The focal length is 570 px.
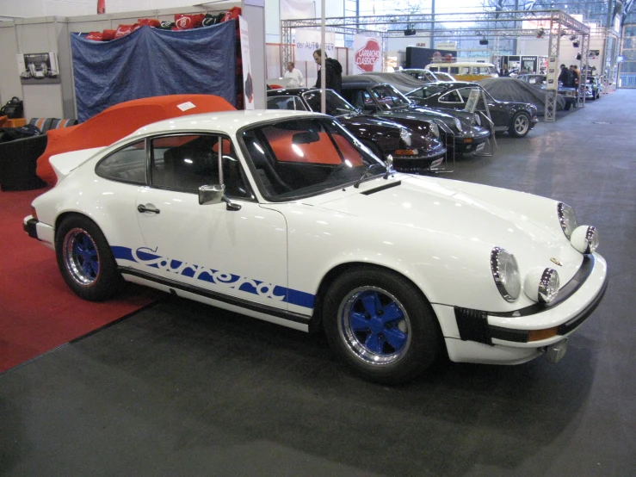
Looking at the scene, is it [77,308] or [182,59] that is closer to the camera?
[77,308]

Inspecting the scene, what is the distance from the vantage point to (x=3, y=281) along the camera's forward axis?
183 inches

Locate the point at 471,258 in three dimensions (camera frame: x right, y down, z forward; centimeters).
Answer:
(72, 9, 265)

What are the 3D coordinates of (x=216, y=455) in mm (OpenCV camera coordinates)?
(-445, 952, 2480)

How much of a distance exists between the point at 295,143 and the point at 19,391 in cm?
215

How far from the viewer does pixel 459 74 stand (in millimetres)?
25297

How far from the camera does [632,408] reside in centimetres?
279

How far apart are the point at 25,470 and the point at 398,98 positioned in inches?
405

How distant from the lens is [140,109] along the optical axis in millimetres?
6770

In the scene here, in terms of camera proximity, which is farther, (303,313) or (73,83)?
(73,83)

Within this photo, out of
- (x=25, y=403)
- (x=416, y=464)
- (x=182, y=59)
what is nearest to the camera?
(x=416, y=464)

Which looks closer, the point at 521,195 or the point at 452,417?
the point at 452,417

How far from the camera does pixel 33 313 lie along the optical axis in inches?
158

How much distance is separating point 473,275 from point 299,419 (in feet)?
3.53

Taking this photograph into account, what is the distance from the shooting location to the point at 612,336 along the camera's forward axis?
3.57 m

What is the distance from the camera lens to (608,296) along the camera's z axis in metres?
4.18

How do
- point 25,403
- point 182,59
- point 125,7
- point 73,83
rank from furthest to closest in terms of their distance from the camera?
point 125,7, point 73,83, point 182,59, point 25,403

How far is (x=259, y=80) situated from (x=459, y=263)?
20.0 ft

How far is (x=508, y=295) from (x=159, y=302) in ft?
8.49

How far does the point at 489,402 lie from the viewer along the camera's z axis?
2.86 meters

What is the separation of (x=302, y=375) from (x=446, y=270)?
1027mm

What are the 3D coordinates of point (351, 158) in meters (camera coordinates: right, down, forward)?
(0.23, -0.54, 3.84)

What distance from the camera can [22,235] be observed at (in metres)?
6.04
